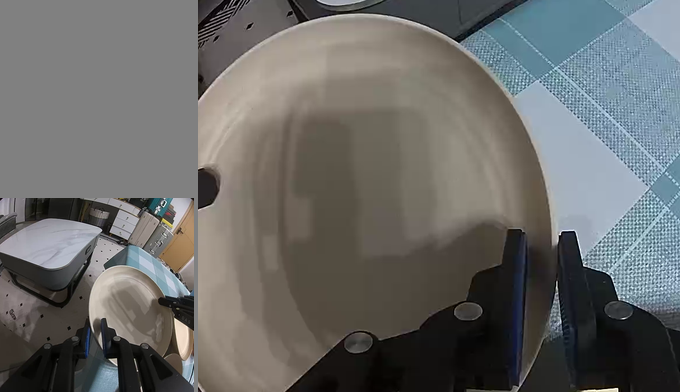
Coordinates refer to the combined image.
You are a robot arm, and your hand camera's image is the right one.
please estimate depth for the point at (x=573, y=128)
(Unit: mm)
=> Looks like 155 mm.
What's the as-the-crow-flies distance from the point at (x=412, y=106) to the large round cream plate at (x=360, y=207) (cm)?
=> roughly 4.9 cm
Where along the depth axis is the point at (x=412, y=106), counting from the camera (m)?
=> 0.156 m or so.
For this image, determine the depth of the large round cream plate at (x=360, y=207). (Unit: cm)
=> Approximately 15.5 cm.
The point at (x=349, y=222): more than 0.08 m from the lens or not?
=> Yep
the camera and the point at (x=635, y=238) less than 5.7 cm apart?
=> Nope
